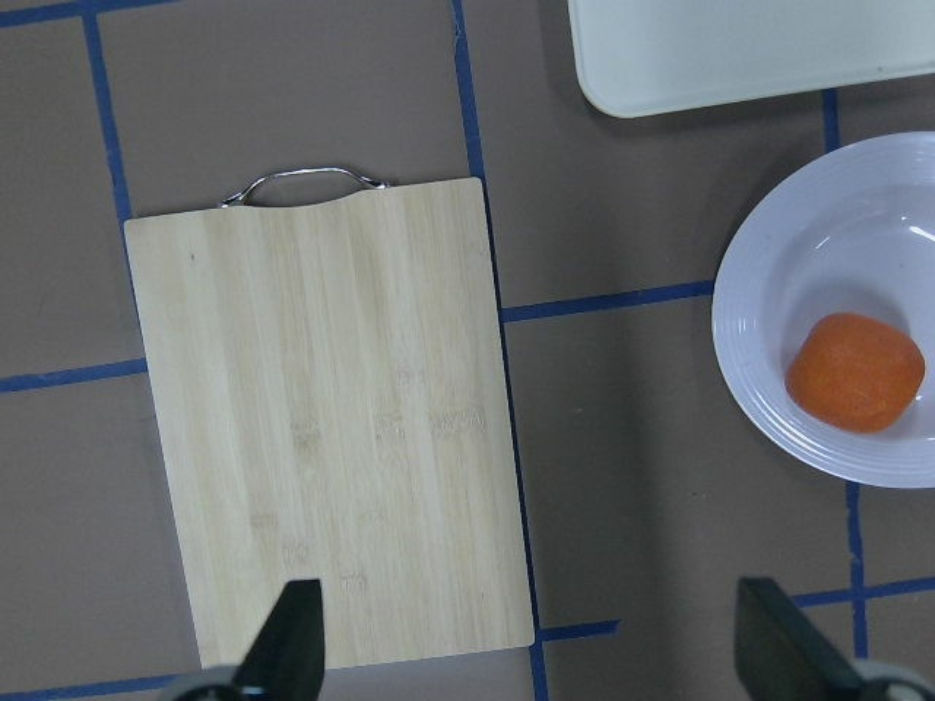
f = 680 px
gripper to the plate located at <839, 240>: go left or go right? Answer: right
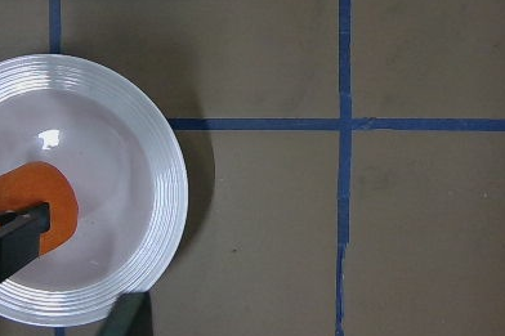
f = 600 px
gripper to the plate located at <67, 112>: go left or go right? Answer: left
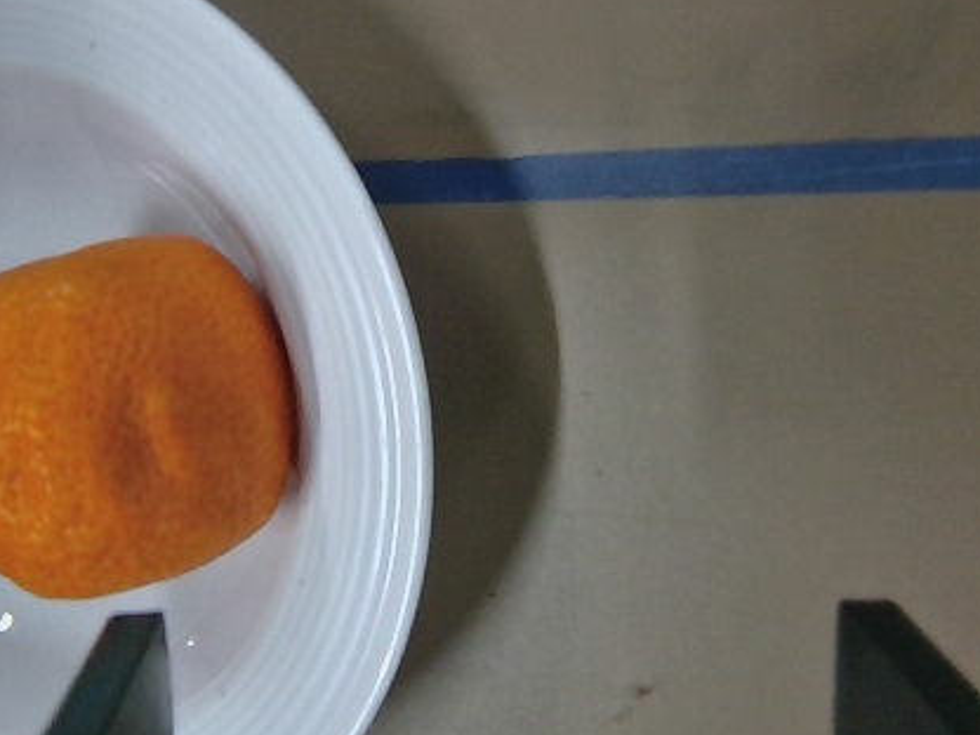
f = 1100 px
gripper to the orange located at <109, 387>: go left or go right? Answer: left
